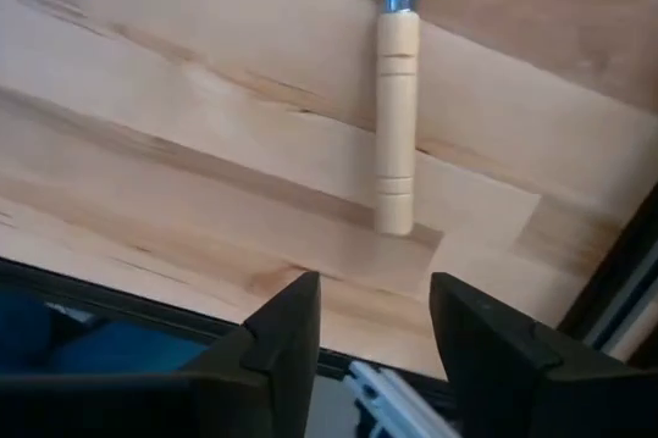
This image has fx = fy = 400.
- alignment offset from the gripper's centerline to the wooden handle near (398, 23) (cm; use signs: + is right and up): 1, 7
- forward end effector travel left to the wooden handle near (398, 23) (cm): 9
